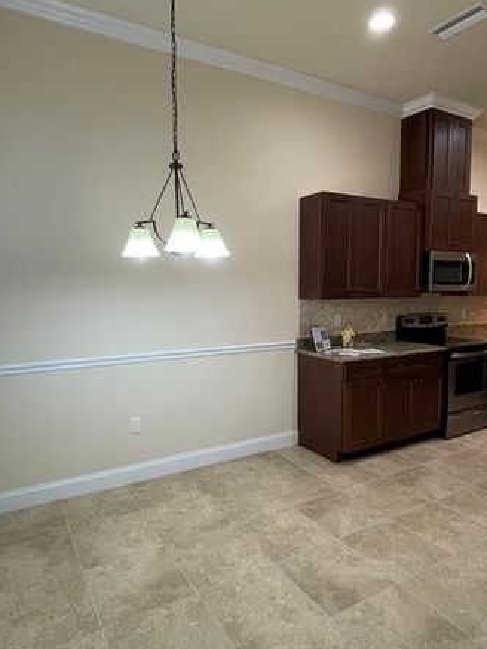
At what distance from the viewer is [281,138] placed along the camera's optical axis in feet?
12.5

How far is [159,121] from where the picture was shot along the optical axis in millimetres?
3263

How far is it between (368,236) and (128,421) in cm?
261

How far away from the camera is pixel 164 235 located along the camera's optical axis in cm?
336

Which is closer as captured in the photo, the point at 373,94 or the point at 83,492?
the point at 83,492

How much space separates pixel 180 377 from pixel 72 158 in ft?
5.71

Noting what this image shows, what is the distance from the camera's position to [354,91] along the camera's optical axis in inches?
162

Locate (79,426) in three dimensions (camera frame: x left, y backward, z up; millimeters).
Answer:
(1160, -3124, -729)

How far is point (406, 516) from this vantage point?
9.28 ft

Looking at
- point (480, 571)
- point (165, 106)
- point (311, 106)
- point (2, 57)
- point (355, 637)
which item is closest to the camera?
point (355, 637)

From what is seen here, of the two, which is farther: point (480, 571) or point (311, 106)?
point (311, 106)

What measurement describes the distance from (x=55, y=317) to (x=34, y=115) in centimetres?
130

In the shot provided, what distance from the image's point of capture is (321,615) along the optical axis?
6.51ft

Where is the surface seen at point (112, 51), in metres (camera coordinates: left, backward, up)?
(0.90, -3.07, 1.87)

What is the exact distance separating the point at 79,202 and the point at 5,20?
1134 mm

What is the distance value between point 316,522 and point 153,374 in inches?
61.3

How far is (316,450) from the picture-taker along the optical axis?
3.85 metres

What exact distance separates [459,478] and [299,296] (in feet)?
6.39

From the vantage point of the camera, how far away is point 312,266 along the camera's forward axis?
3.87 metres

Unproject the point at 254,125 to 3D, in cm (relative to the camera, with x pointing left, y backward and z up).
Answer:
(-9, -368, 164)

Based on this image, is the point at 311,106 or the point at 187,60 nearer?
the point at 187,60

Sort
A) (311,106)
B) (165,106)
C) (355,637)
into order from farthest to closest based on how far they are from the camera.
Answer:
(311,106)
(165,106)
(355,637)

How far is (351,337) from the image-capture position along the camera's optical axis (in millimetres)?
4119
